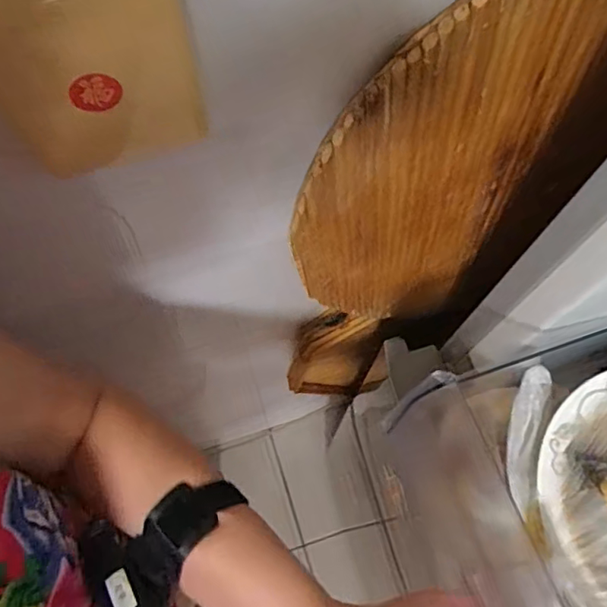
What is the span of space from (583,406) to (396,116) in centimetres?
24.5

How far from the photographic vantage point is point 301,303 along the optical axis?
667 millimetres

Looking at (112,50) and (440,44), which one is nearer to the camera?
(112,50)

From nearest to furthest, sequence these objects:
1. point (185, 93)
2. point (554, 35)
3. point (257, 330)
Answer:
1. point (185, 93)
2. point (554, 35)
3. point (257, 330)

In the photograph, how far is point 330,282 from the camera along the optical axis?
0.510m

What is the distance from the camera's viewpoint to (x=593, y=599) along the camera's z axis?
362 mm

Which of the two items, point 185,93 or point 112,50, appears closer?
point 112,50

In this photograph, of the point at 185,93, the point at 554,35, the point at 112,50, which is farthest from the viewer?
the point at 554,35

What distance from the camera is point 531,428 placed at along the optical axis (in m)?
0.397

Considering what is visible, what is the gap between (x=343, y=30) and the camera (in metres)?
0.297

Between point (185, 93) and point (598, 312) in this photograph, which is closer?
point (185, 93)

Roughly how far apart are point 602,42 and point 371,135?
0.493 ft

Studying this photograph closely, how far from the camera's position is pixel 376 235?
1.517 feet

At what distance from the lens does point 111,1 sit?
210 millimetres

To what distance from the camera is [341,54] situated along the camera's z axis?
1.020 feet

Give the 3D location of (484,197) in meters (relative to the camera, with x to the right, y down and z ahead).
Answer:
(0.151, -0.090, 0.458)

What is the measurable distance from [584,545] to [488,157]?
267 millimetres

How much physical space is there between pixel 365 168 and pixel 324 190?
33 mm

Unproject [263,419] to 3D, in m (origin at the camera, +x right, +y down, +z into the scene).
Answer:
(-0.097, 0.275, 1.334)

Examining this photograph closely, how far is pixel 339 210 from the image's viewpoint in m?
0.415

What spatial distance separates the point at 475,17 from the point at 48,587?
38.1 cm

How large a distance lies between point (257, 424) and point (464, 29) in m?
1.144

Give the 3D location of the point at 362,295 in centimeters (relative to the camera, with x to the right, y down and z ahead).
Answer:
(5.9, -0.9, 55.3)
